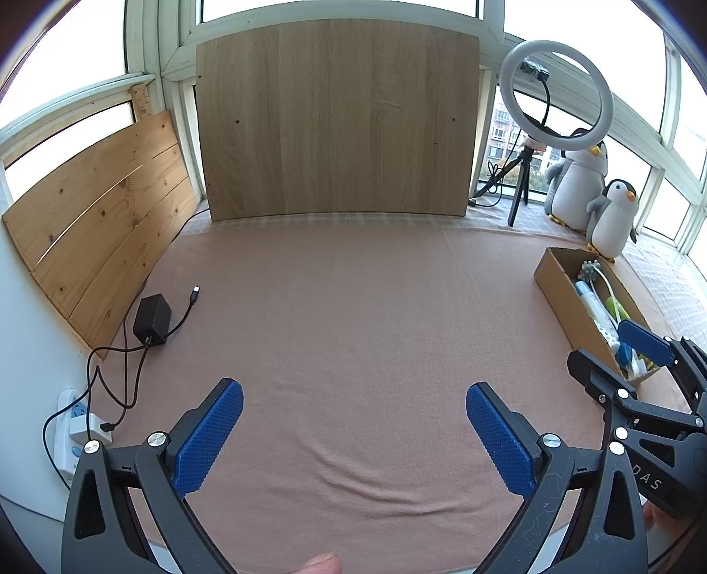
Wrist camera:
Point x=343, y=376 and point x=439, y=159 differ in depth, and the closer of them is point x=343, y=376.
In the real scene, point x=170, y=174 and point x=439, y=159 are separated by 55.7 cm, point to point.
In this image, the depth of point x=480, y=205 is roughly 56.9 cm.
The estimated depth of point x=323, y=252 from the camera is 43.1 cm.
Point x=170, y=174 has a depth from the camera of 44.0 cm.
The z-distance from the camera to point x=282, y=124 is 40.9 cm.
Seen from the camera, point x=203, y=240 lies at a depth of 46.4 cm.
